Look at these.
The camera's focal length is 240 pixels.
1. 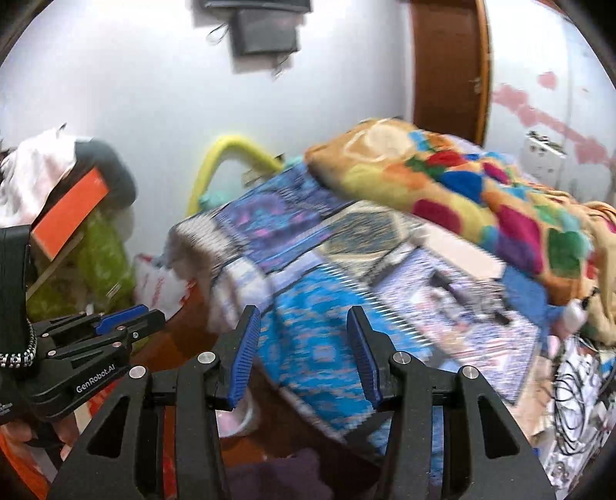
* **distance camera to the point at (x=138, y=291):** 83 cm
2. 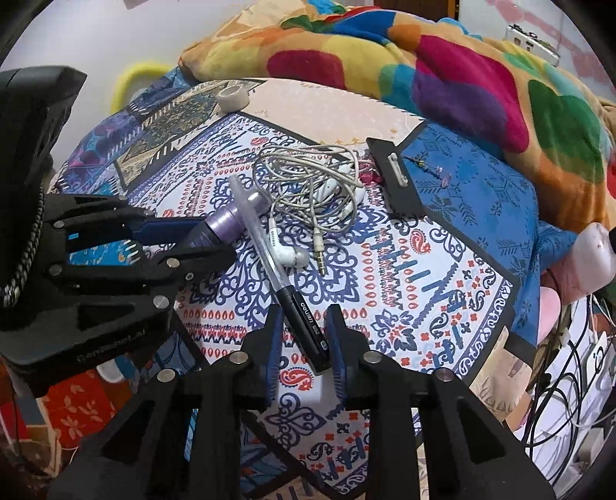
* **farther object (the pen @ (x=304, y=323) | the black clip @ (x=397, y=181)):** the black clip
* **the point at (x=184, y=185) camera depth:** 20 cm
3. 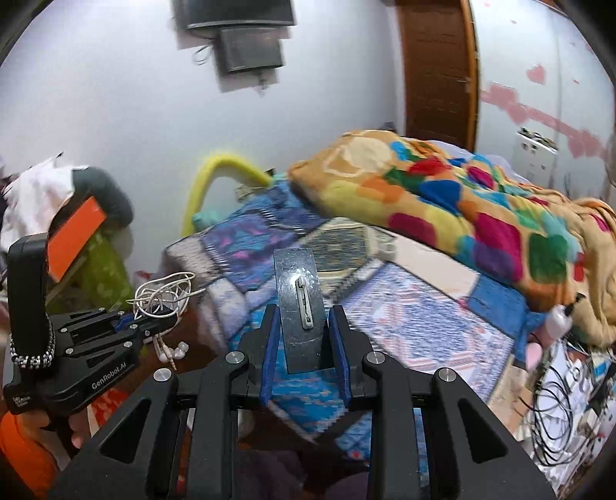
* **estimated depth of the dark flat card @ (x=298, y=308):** 13 cm
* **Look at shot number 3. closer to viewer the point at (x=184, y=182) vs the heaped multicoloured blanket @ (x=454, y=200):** the heaped multicoloured blanket @ (x=454, y=200)
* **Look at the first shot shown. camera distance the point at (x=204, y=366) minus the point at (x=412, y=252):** -36 cm
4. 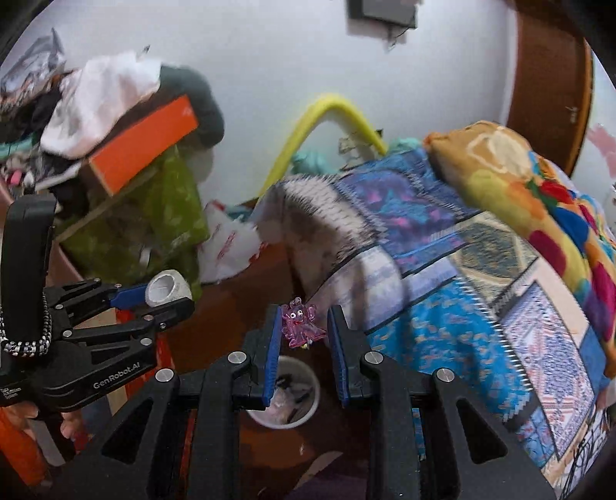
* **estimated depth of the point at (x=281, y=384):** 63 cm
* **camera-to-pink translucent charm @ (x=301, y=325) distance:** 13 cm
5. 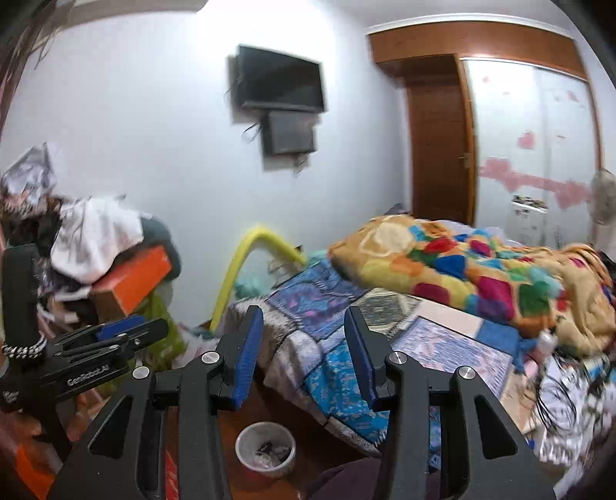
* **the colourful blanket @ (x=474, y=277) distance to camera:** 66 cm
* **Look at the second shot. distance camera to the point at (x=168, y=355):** 13 cm
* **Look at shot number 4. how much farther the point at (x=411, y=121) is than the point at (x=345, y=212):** 85 cm
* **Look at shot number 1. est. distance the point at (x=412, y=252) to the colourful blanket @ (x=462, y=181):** 32 cm
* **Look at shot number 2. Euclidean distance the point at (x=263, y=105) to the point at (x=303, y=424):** 30 cm
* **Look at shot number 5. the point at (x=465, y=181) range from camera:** 226 cm
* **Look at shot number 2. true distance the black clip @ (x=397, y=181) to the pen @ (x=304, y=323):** 11 cm
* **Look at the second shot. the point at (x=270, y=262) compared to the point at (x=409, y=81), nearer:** the point at (x=270, y=262)
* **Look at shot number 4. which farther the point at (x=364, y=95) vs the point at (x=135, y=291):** the point at (x=364, y=95)
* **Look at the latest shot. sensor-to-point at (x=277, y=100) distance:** 123 cm
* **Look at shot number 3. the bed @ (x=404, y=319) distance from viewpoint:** 38 cm
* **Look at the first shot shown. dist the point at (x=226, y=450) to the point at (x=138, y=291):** 72 cm
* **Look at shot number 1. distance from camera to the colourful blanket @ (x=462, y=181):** 53 cm
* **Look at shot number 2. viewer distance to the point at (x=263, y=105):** 23 cm
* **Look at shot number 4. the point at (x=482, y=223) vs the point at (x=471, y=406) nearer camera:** the point at (x=471, y=406)
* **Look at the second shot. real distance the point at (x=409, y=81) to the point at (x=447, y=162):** 14 cm
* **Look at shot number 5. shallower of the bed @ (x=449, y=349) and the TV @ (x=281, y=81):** the bed
